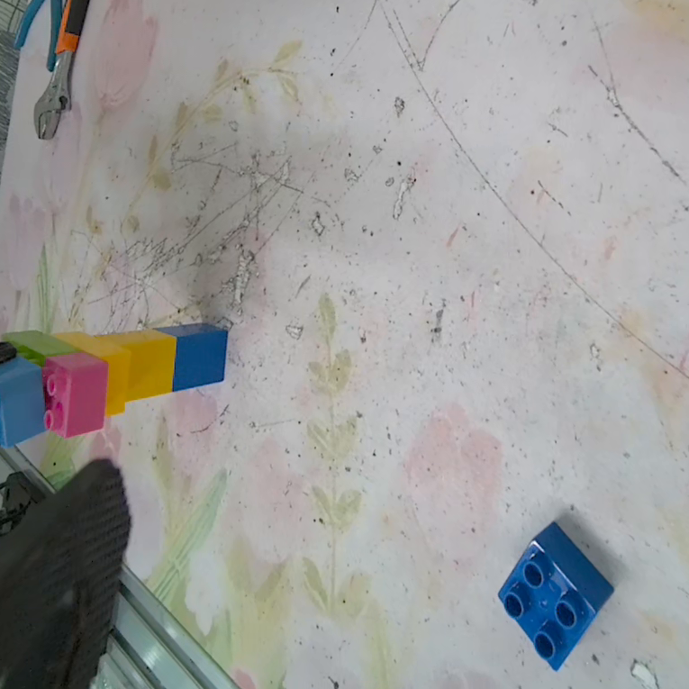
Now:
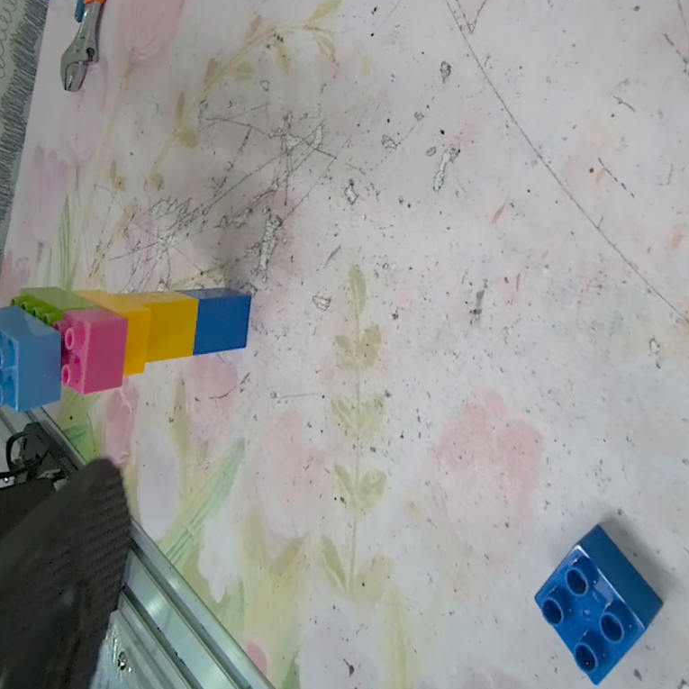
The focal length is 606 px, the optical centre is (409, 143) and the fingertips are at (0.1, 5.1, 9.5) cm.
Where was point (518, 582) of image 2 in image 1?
[485, 583]
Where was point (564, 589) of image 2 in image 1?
[523, 583]
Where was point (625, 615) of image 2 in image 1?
[578, 602]
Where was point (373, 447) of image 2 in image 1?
[348, 467]
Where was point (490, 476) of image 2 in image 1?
[456, 485]
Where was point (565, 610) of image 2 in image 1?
[525, 603]
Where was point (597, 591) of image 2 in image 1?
[552, 582]
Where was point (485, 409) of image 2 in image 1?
[449, 421]
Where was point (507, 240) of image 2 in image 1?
[461, 261]
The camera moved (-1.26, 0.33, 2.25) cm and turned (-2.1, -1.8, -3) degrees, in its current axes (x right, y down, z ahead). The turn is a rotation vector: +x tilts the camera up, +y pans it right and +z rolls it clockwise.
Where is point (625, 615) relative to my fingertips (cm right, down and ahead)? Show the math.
In image 1: (578, 602)
Lens distortion: small
With the camera's turn undone = (578, 602) rotated by (2.1, 1.8, 3) degrees = (571, 580)
Parallax in x = 571 - 625 = -54 px
Pixels from centre = 571 - 409 = 162 px
Depth = (focal length * move right - pixels from centre * move ahead) / parallax = (606 * (-1.26) - 162 * 2.25) / (-54) = (-763.56 - 364.5) / (-54) = -1128.06 / (-54) = 20.9 cm
Right of the camera ≈ 7.5 cm
Down from the camera ≈ 15.2 cm
Offset = (right, down, depth) - fingertips = (7.5, 15.2, 20.9) - (0.1, 5.1, 9.5) = (7.4, 10.1, 11.4) cm
Would the fingertips close on that exact spot? no
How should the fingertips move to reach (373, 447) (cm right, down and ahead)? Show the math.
In image 1: (348, 467)
Lens distortion: small, but non-square pixels can throw off triangulation
Estimated depth ≈ 31.9 cm
Right of the camera ≈ -1.9 cm
Down from the camera ≈ 14.9 cm
Offset = (right, down, depth) - fingertips = (-1.9, 14.9, 31.9) - (0.1, 5.1, 9.5) = (-2.0, 9.8, 22.4) cm
Would the fingertips close on that exact spot? no
